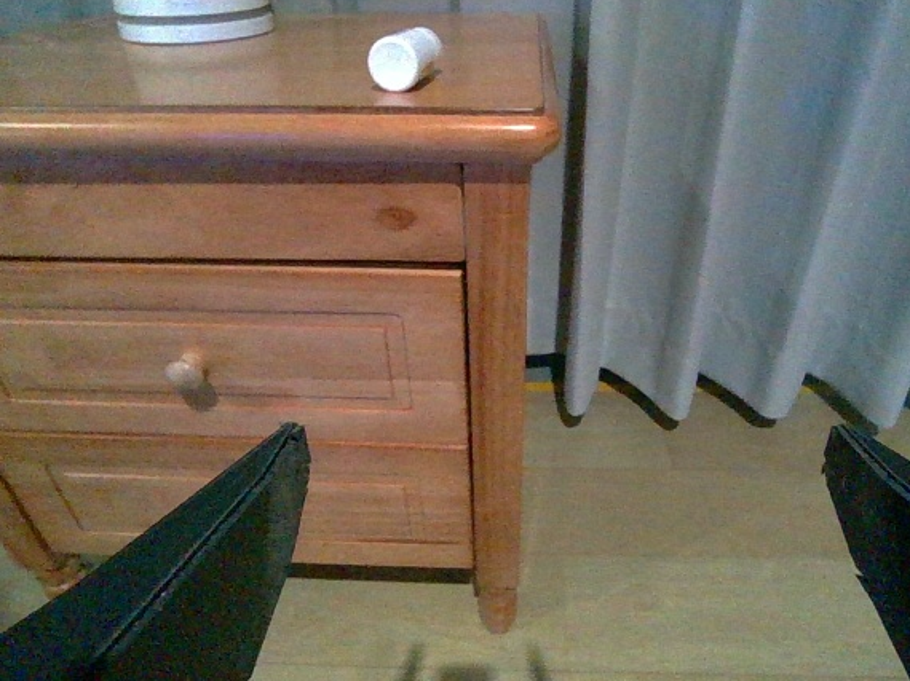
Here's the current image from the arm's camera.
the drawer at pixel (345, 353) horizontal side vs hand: Left.
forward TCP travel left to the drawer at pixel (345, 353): 280 mm.
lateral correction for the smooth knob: Left.
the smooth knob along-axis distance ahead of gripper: 272 mm.
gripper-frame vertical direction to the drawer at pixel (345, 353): Down.
